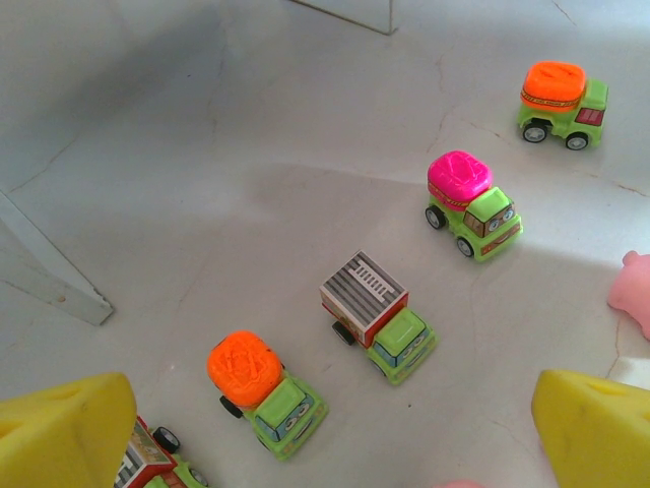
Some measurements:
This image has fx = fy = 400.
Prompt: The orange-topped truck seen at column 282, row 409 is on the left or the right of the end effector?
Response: Pretty sure it's left.

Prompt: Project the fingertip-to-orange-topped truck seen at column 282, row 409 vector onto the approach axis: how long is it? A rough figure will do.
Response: Roughly 43 millimetres.

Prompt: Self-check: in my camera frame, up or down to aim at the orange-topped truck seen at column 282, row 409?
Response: Shift down.

